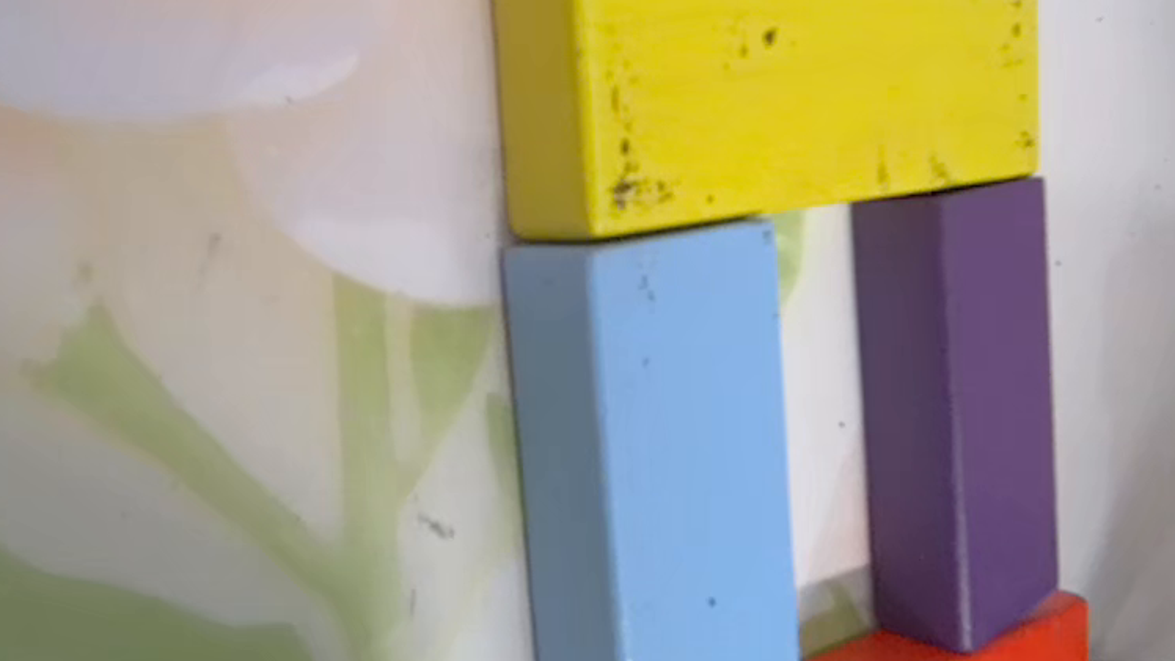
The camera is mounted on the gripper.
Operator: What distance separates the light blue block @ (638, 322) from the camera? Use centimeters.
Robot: around 11 centimeters
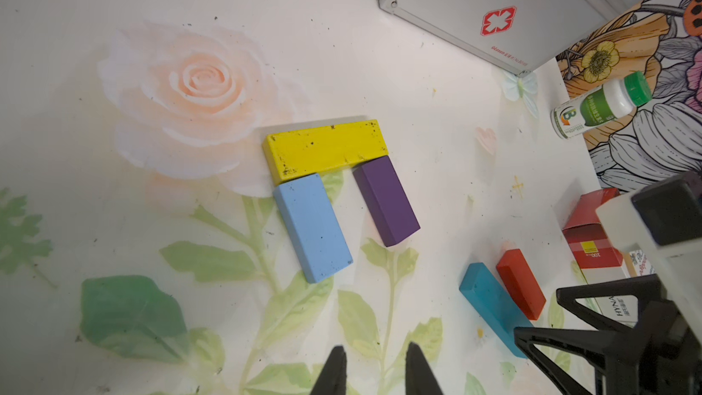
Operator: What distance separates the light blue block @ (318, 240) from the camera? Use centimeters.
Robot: around 18 centimeters
